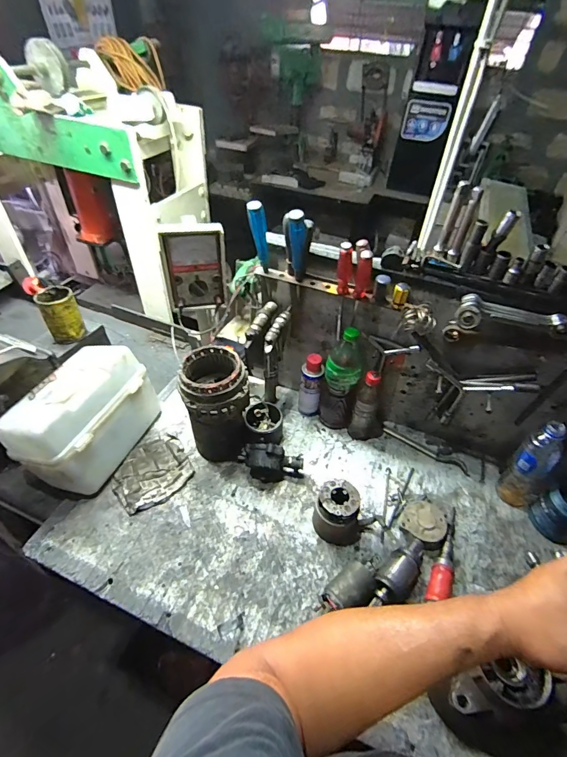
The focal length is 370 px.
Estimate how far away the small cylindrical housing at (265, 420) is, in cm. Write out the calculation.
Opposite edges: (263, 401), (263, 443)
Real size ≈ 9.6 cm
Apparent size = 443 - 401 = 42 px
Depth = focal length * real size / apparent size = 370 * 9.6 / 42 = 84.6 cm
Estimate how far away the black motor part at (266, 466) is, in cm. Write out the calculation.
Opposite edges: (238, 460), (303, 460)
Real size ≈ 13.6 cm
Apparent size = 303 - 238 = 65 px
Depth = focal length * real size / apparent size = 370 * 13.6 / 65 = 77.4 cm
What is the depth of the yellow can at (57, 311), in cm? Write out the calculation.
Opposite edges: (49, 286), (76, 341)
Real size ≈ 14.6 cm
Apparent size = sqrt((76 - 49)^2 + (341 - 286)^2) = 61 px
Depth = focal length * real size / apparent size = 370 * 14.6 / 61 = 88.6 cm
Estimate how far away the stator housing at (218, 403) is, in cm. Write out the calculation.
Opposite edges: (210, 344), (218, 462)
Real size ≈ 24.8 cm
Apparent size = sqrt((218 - 210)^2 + (462 - 344)^2) = 118 px
Depth = focal length * real size / apparent size = 370 * 24.8 / 118 = 77.8 cm
